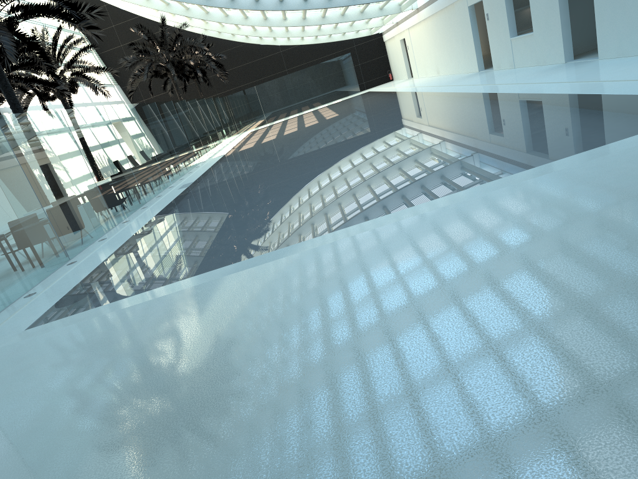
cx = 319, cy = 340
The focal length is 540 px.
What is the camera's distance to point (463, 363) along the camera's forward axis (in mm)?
2815

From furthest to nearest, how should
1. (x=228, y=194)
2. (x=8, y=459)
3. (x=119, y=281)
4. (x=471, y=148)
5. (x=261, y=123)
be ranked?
(x=261, y=123)
(x=228, y=194)
(x=471, y=148)
(x=119, y=281)
(x=8, y=459)

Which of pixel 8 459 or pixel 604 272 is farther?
pixel 8 459

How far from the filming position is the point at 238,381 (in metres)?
3.44

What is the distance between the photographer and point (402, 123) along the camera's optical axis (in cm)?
1386

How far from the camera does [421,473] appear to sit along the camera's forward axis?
218cm

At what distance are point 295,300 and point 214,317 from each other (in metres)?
0.77

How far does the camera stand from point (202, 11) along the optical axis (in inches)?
1050

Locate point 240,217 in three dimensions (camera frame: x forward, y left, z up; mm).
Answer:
(8970, 1301, 2034)

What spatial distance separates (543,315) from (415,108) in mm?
14923

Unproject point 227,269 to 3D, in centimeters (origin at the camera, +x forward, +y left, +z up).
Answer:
(617, 104, 81)

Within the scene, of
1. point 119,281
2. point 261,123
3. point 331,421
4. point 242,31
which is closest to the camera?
point 331,421

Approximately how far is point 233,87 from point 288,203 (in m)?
35.3

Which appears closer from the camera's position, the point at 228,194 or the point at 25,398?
the point at 25,398

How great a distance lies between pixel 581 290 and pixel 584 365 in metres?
0.80

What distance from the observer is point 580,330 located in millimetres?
2749

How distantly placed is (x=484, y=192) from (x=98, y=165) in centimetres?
1029

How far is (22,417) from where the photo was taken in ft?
13.2

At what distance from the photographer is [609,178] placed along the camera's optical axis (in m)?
4.73

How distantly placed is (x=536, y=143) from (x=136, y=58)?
26548mm

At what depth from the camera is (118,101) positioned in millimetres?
37129

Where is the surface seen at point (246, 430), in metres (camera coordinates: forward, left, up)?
(2.89, 0.39, -0.48)

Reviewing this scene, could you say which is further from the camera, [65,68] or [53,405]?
[65,68]
